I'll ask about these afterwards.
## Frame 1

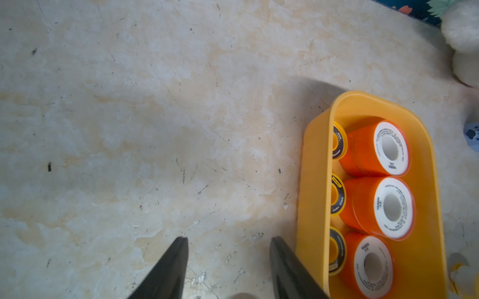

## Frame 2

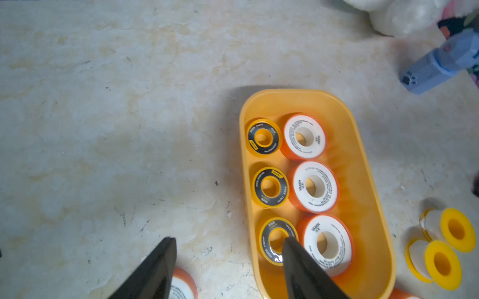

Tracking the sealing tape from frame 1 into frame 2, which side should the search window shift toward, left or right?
left
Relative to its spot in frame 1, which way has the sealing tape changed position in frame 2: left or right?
left
